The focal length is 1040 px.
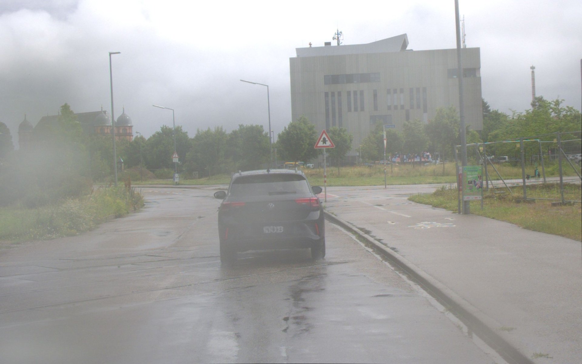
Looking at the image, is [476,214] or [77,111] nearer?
[476,214]

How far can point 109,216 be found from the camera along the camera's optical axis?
36.6m

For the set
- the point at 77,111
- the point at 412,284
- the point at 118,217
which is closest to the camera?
the point at 412,284

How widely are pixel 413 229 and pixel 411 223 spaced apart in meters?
2.14

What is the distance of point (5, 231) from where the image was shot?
2728 cm

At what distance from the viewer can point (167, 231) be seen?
1635 cm

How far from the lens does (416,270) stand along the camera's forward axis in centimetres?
1469

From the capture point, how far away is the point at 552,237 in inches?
729

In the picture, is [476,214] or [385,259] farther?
[476,214]

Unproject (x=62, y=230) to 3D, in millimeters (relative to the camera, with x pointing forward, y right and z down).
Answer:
(27823, -6056, 1391)

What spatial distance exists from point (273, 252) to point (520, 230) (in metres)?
6.29

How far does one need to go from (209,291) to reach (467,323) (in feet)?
22.6

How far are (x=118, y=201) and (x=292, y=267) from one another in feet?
83.6

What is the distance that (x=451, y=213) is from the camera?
27.7 meters

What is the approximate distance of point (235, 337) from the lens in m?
16.3

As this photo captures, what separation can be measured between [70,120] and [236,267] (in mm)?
41736

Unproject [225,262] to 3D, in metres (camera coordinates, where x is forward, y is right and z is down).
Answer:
(16.21, -1.00, 1.31)

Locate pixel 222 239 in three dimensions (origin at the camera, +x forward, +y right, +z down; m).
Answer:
(16.34, -1.04, 0.95)

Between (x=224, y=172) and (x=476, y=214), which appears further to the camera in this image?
(x=476, y=214)

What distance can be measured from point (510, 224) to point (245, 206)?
825 cm

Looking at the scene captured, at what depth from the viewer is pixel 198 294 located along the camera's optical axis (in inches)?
522

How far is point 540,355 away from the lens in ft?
26.2

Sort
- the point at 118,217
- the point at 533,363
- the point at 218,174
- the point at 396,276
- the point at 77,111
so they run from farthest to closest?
the point at 77,111 > the point at 118,217 > the point at 218,174 > the point at 396,276 > the point at 533,363
